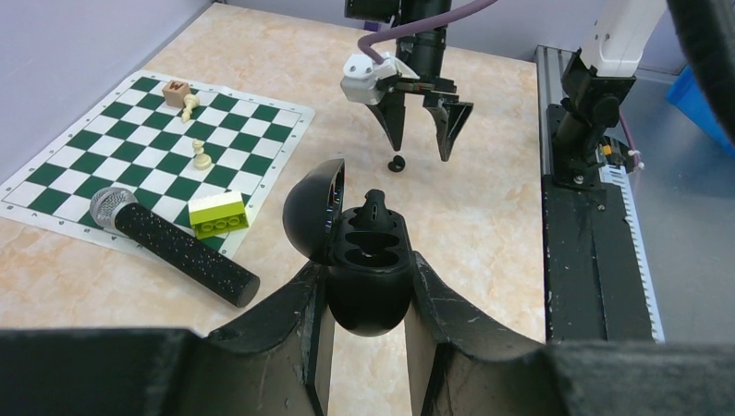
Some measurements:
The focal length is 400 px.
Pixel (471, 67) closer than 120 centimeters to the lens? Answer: yes
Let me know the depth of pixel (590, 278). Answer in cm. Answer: about 49.1 centimeters
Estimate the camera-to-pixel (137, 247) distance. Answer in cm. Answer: about 48.0 centimeters
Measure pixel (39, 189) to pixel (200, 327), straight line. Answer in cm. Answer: about 31.4 centimeters
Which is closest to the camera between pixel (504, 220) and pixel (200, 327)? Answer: pixel (200, 327)
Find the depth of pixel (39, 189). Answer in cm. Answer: about 52.4 centimeters
